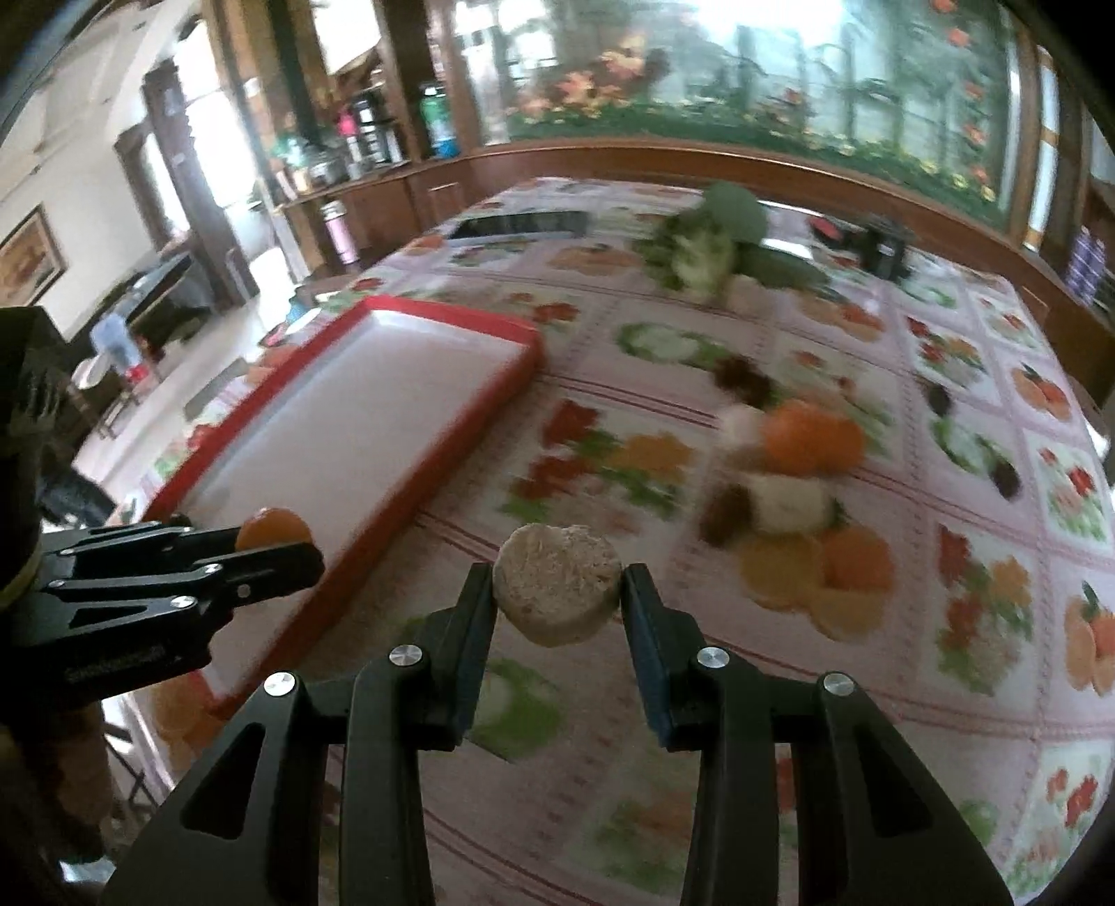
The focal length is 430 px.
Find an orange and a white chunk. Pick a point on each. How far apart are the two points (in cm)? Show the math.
Orange: at (272, 527), depth: about 14.0 cm
White chunk: at (555, 580), depth: about 11.0 cm
Difference across the image: about 11.0 cm
Depth difference = 14.0 - 11.0 = 3.0 cm
Total distance = sqrt(difference across the image^2 + depth difference^2) = sqrt(11.0^2 + 3.0^2) = 11.4 cm
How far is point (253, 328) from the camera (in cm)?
229.5
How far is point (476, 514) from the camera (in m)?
0.22
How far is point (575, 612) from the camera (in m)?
0.10
